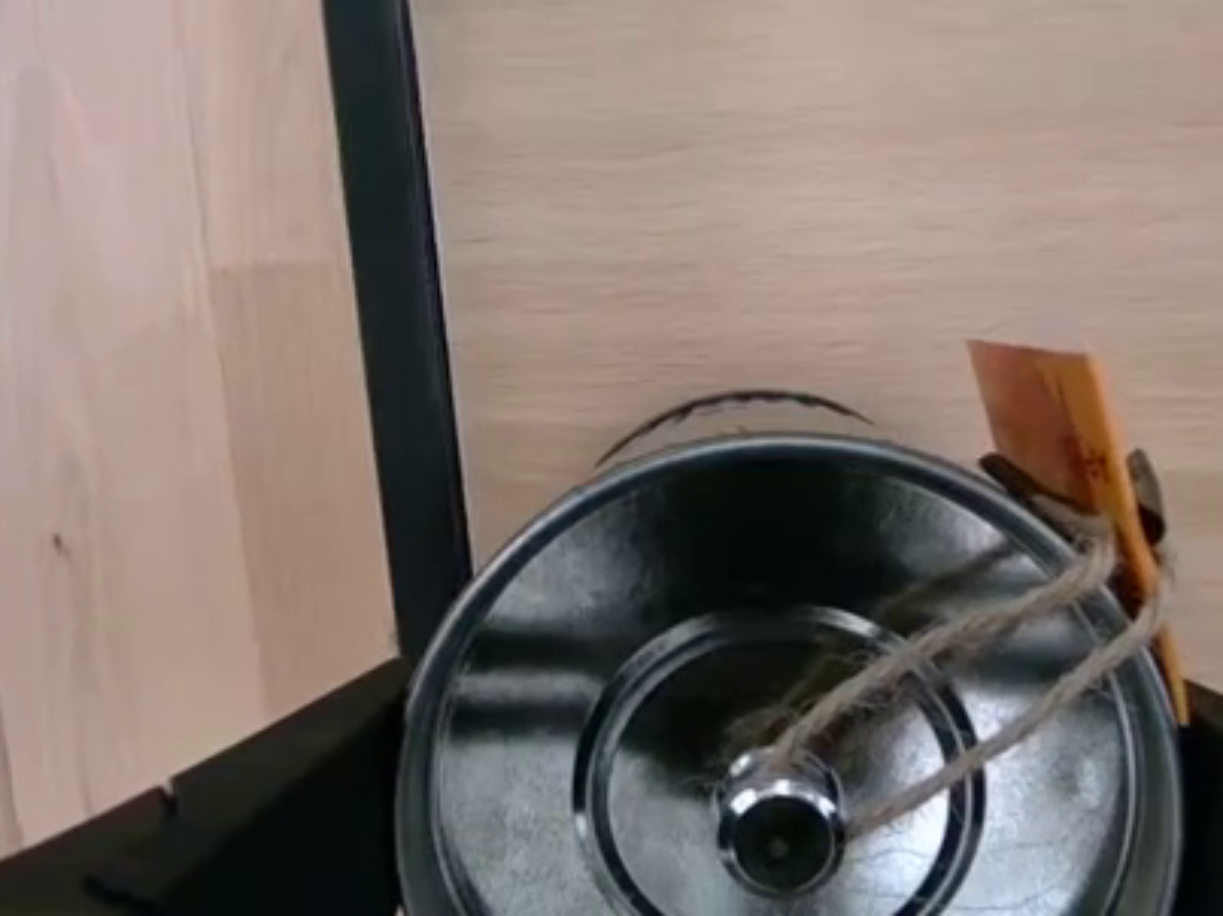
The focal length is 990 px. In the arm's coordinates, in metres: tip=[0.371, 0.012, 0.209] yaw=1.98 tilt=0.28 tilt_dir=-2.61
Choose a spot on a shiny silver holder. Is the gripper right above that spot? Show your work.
Shiny silver holder: at (781, 805)
Spot straight below the gripper: (784, 713)
Error right in the picture ≈ -0.002 m
Error up in the picture ≈ -0.001 m
Picture right, in the arm's axes = (cos(yaw), sin(yaw)) = (cos(1.98), sin(1.98)) = (-0.398, 0.917)
Picture up, in the arm's axes = (-sin(yaw), cos(yaw)) = (-0.917, -0.398)
Move = error right × picture right + error up × picture up = -0.002 × (-0.398, 0.917) + (-0.001) × (-0.917, -0.398) = (0.002, -0.001) m
New position = tip + move = (0.371, 0.012) + (0.002, -0.001) = (0.373, 0.011) m
Distance to move = √(0.002² + (-0.001)²) = 0.002 m
Lined up (within 0.02 m)? 0.002 < 0.02, so yes
